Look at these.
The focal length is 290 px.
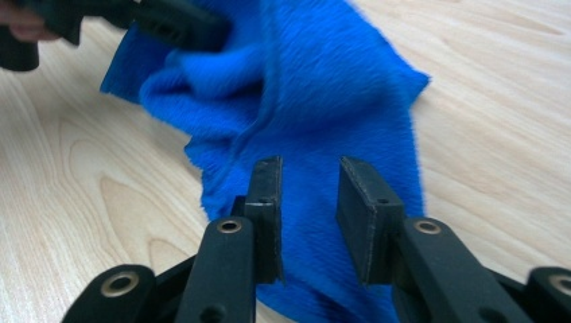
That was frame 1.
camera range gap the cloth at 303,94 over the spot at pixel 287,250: 0.026 m
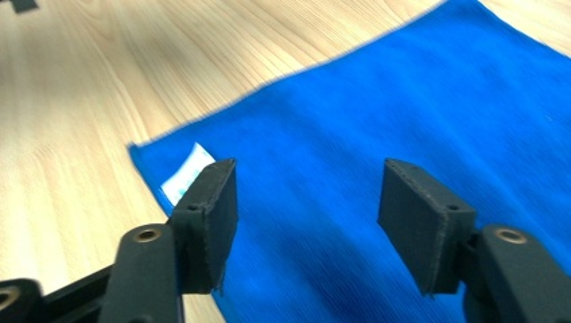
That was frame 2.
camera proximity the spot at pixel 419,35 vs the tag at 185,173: the tag at 185,173
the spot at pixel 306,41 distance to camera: 0.243 m
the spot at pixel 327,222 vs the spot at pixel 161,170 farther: the spot at pixel 161,170
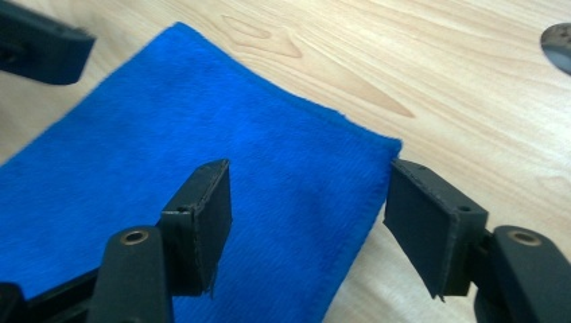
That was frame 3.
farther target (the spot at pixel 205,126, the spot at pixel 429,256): the spot at pixel 205,126
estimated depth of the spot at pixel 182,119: 0.148 m
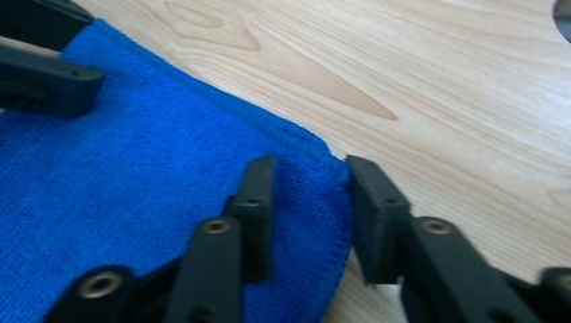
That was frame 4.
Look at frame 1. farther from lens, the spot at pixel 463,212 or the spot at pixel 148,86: the spot at pixel 148,86
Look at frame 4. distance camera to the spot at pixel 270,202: 0.071 m
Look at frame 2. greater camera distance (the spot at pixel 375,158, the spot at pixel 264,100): the spot at pixel 264,100
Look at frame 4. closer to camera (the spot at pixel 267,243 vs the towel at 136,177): the spot at pixel 267,243
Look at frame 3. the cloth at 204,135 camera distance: 0.144 m
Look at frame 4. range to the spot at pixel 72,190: 0.096 m
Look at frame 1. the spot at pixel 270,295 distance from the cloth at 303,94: 0.088 m
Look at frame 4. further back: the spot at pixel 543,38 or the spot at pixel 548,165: the spot at pixel 543,38
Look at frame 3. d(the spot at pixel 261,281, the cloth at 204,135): 0.079 m
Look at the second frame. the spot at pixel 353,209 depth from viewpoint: 0.153 m
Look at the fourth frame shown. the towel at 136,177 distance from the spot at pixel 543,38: 0.189 m
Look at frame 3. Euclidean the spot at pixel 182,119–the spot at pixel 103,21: 0.103 m
